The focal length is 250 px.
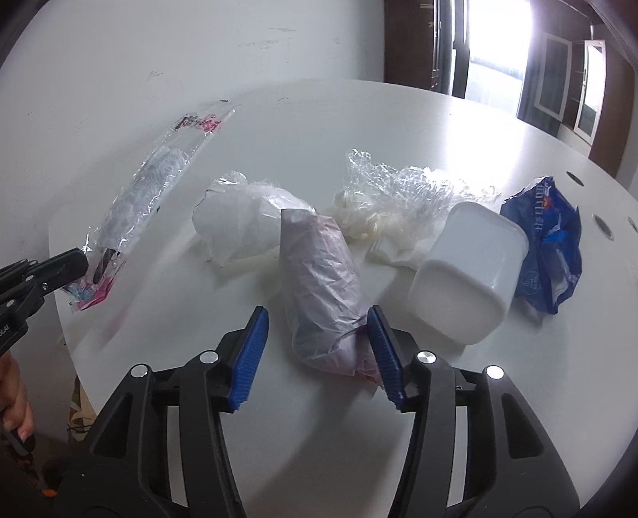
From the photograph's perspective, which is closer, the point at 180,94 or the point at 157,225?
the point at 157,225

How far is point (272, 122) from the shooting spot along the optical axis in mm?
444

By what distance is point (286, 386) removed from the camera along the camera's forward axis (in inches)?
4.78

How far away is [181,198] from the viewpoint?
266mm

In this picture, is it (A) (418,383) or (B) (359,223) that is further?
(B) (359,223)

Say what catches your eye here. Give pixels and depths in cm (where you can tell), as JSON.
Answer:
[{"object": "white plastic bag", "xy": [239, 223], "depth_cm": 15.4}, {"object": "crumpled pinkish plastic bag", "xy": [319, 279], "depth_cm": 12.4}, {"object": "blue wrapper", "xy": [546, 239]}, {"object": "overturned white tub", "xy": [471, 271], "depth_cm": 9.9}]

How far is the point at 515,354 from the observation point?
115 mm

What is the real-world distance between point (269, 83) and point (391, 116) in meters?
0.687

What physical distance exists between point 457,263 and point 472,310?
26mm

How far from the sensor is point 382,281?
0.550 feet

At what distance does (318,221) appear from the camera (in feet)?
0.448

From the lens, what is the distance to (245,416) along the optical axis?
0.355 ft

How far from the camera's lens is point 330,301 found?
0.119m

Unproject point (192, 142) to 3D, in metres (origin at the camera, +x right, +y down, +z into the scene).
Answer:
(-0.105, -0.092, 0.171)

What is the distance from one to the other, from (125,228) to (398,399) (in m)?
0.176

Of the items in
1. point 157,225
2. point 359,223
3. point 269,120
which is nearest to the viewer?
point 359,223

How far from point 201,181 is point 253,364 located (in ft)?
0.902

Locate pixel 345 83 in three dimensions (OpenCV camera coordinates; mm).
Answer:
(105, -654, 787)
